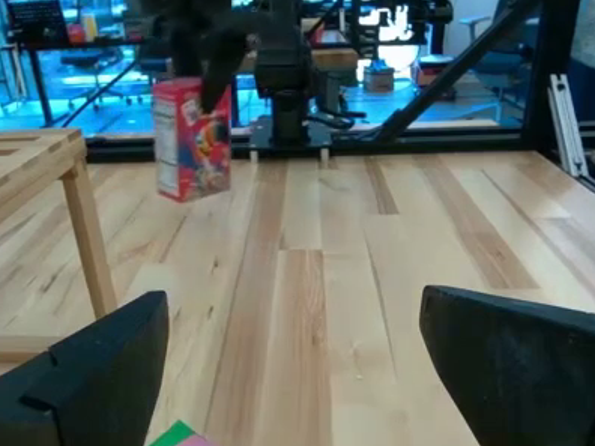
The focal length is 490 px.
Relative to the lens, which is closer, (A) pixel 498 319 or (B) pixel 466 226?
(A) pixel 498 319

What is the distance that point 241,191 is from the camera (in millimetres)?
644

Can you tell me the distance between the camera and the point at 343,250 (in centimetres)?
49.7

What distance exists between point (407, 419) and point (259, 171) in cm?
46.9

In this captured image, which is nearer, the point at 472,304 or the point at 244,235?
the point at 472,304

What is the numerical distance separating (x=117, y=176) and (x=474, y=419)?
702mm

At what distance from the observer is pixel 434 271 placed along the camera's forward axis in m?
0.457

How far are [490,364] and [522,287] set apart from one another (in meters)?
0.385

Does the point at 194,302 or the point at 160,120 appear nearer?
the point at 194,302

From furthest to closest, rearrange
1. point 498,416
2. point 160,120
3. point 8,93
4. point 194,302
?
point 8,93, point 160,120, point 194,302, point 498,416

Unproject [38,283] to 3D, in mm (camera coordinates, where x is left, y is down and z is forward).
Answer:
(250, 58, 445)

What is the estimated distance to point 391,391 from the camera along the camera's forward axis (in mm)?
323

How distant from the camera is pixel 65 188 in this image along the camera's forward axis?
28.5 cm

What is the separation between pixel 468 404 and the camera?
0.301 ft

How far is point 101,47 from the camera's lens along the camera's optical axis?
3957 millimetres

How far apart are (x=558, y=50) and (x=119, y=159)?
677 mm

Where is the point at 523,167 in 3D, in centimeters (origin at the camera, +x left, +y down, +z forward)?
(-31.1, -7.7, 70.8)

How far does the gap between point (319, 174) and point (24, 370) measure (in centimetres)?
64.4

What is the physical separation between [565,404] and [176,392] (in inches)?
11.53

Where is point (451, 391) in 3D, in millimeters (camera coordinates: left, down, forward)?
(-29, 33, 97)

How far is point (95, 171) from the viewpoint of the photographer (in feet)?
2.402

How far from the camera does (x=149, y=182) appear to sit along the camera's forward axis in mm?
682

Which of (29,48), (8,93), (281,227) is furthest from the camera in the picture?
(8,93)
